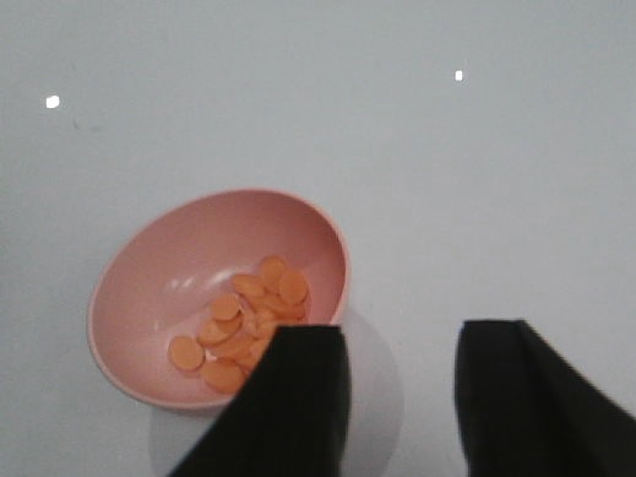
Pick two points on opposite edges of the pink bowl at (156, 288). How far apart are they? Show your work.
True size ~ 13.3 cm
Edge pixels: (104, 372), (325, 215)
Apparent size = sqrt((325 - 104)**2 + (372 - 215)**2) = 271 px
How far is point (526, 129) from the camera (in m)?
0.46
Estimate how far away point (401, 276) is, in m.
0.37
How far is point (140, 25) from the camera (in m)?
0.60
